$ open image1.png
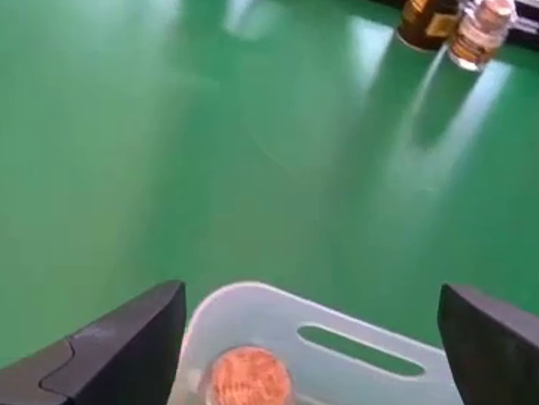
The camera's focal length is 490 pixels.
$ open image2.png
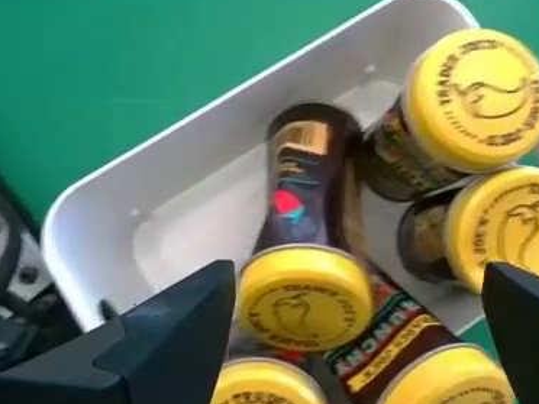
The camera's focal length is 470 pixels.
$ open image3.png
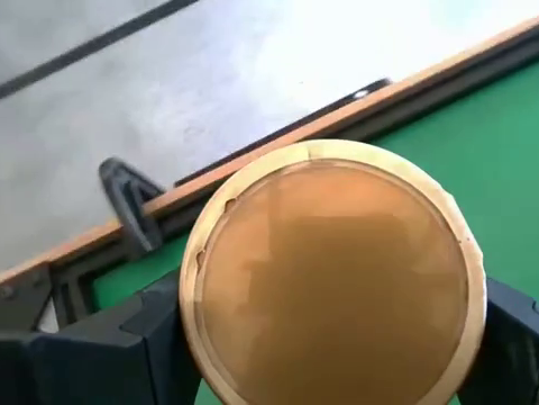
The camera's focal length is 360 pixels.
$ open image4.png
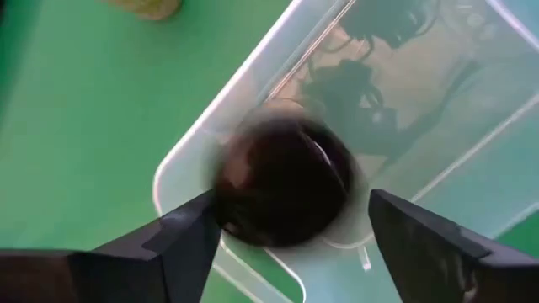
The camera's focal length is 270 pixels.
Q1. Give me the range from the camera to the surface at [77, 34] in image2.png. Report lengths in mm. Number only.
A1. 269

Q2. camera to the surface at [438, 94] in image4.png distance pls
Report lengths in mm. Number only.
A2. 161

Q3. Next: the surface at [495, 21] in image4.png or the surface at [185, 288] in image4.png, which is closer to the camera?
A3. surface at [185, 288] in image4.png

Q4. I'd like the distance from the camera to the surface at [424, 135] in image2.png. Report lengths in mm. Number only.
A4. 152

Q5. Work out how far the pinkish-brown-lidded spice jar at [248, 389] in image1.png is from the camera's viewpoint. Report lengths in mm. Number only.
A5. 179

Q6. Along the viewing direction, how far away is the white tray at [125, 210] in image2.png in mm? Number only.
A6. 231

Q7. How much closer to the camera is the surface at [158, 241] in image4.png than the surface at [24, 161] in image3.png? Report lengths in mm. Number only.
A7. 1321

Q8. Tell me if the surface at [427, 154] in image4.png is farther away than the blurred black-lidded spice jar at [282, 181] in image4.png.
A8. yes

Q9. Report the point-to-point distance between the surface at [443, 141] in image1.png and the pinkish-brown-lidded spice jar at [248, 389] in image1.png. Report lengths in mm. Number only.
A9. 279

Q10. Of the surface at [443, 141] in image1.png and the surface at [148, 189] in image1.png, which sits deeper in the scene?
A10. surface at [443, 141] in image1.png

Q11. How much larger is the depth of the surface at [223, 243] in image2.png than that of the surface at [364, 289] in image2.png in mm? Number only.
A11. 103

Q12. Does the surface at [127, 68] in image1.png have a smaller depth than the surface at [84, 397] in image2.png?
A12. no

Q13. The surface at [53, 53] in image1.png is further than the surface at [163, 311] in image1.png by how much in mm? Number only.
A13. 267

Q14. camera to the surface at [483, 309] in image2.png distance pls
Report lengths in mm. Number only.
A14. 90

